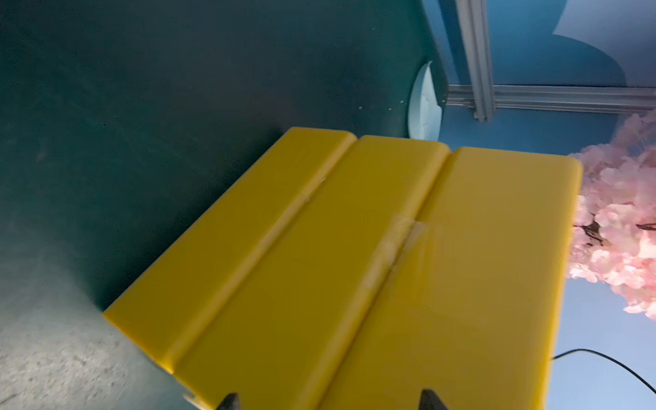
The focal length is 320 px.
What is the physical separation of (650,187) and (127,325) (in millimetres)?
553

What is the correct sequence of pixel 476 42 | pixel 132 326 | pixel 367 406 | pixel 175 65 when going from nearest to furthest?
pixel 367 406 → pixel 132 326 → pixel 175 65 → pixel 476 42

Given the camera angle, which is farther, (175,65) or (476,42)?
(476,42)

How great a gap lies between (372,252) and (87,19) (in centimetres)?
18.1

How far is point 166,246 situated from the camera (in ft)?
0.725

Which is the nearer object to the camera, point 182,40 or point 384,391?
point 384,391

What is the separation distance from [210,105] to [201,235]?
0.284 ft

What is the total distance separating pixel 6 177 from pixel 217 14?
0.485 ft

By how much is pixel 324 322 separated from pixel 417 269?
0.052m

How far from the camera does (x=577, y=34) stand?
48.5cm

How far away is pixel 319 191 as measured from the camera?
0.695 feet

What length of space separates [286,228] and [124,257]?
0.103m

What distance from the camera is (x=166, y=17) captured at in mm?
191

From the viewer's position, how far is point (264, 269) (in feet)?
0.586

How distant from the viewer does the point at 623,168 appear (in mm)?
415

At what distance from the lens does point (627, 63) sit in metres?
0.510

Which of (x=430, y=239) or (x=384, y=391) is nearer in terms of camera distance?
(x=384, y=391)

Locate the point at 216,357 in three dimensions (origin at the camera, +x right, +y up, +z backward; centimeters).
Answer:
(-5.4, -6.9, -15.1)

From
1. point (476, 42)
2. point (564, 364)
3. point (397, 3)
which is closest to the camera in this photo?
point (397, 3)

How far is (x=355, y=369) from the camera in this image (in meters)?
0.134

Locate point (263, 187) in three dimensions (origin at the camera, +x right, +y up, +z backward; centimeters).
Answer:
(-4.7, 1.1, -22.7)

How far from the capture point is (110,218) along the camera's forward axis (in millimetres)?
188

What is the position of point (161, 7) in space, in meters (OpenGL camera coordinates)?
(-0.097, 0.107, -0.187)
